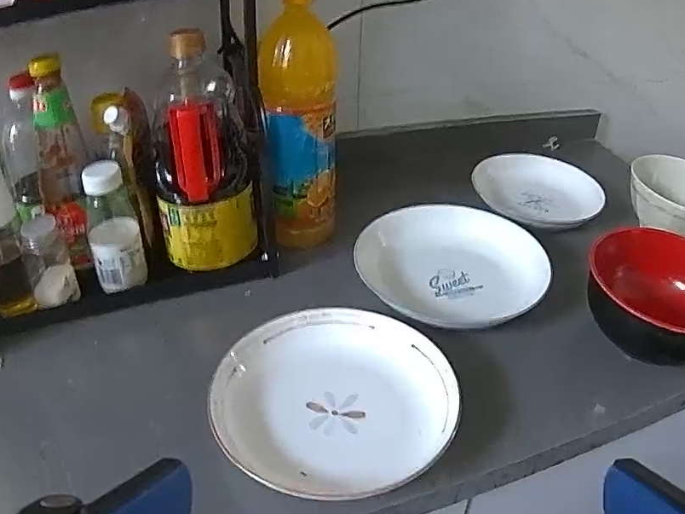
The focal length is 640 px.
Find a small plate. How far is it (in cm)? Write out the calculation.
Pixel: (538, 191)
Edges: (473, 170), (600, 212)
Apparent size = sqrt((600 - 473)**2 + (212 - 170)**2) = 134 px
True size ~ 17.6 cm
Depth = focal length * true size / apparent size = 640 * 17.6 / 134 = 84.1 cm
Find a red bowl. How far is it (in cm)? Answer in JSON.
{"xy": [666, 292], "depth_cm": 64.8}
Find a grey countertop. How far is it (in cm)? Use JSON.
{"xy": [83, 376], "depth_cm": 54.5}
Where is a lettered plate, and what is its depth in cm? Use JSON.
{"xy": [451, 266], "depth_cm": 70.2}
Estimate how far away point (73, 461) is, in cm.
47.3
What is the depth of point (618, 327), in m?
0.568
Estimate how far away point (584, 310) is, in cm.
66.9
